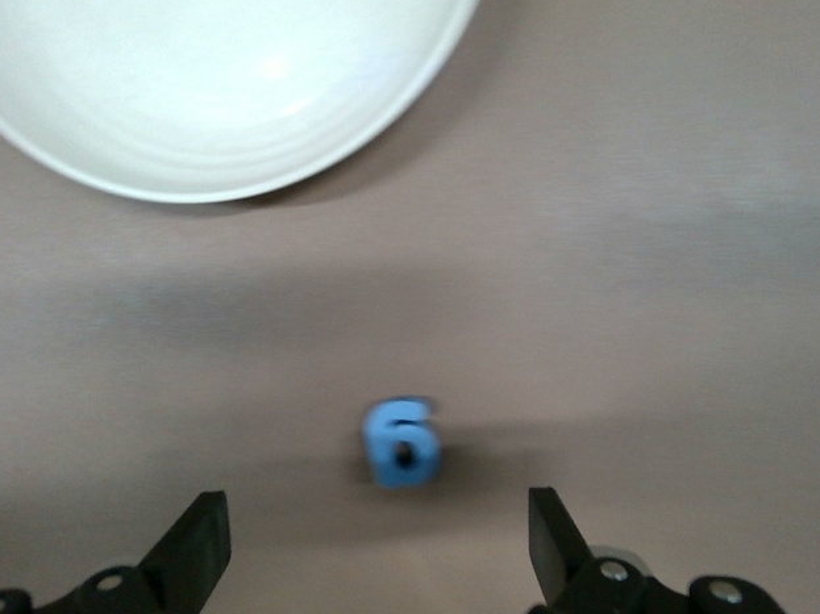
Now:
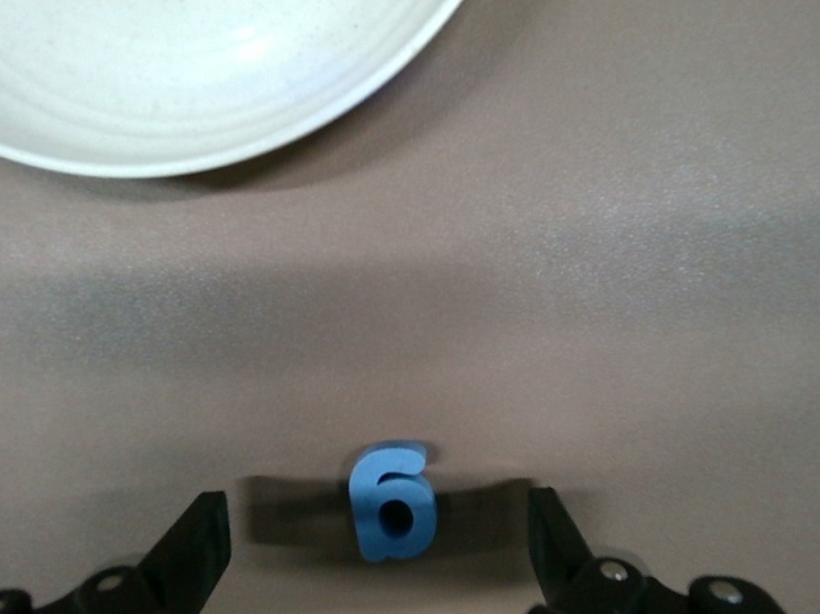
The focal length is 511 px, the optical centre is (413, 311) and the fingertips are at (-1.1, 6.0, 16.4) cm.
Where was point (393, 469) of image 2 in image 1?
[402, 417]
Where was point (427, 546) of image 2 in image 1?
[434, 477]
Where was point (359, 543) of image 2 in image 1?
[373, 474]
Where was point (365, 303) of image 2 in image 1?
[376, 291]
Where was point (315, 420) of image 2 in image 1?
[336, 381]
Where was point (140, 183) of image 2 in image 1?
[198, 205]
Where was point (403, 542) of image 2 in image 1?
[413, 474]
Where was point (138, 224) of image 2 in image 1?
[198, 235]
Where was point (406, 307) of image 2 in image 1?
[409, 294]
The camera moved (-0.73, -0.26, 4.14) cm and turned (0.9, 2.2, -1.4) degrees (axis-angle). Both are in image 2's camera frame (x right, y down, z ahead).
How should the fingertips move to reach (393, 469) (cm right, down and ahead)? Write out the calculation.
Match in image 1: (402, 417)
Lens distortion: small
With the camera's turn undone = (402, 417) rotated by (-0.9, -2.2, 1.4) degrees = (380, 425)
Shift in y = 425 - 469 = -44 px
Pixels from centre = 425 - 311 = 114 px
Depth = (focal length * move down - pixels from centre * move ahead) / shift = (511 * (-0.26) - 114 * 4.14) / (-44) = (-132.86 - 471.96) / (-44) = -604.82 / (-44) = 13.7 cm
Right of the camera = (x - centre x) * depth / focal length = (393 - 413) * 13.7 / 511 = -0.5 cm
Down from the camera = (y - centre y) * depth / focal length = (469 - 311) * 13.7 / 511 = 4.2 cm
From the fingertips = (right, down, depth) - fingertips = (-0.5, 4.2, 13.7) - (-1.1, 6.0, 16.4) = (0.6, -1.8, -2.7) cm
Between the fingers? no
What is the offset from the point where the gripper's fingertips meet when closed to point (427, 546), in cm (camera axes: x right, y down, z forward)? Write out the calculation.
Match in image 1: (434, 477)
Lens distortion: small
With the camera's turn undone = (434, 477) rotated by (-0.9, -2.2, 1.4) degrees = (410, 486)
Shift in y = 486 - 546 = -60 px
Pixels from centre = 486 - 311 = 175 px
Depth = (focal length * move down - pixels from centre * move ahead) / shift = (511 * (-0.26) - 175 * 4.14) / (-60) = (-132.86 - 724.5) / (-60) = -857.36 / (-60) = 14.3 cm
Right of the camera = (x - centre x) * depth / focal length = (427 - 413) * 14.3 / 511 = 0.4 cm
Down from the camera = (y - centre y) * depth / focal length = (546 - 311) * 14.3 / 511 = 6.6 cm
From the fingertips = (right, down, depth) - fingertips = (0.4, 6.6, 14.3) - (-1.1, 6.0, 16.4) = (1.5, 0.6, -2.1) cm
Between the fingers? yes
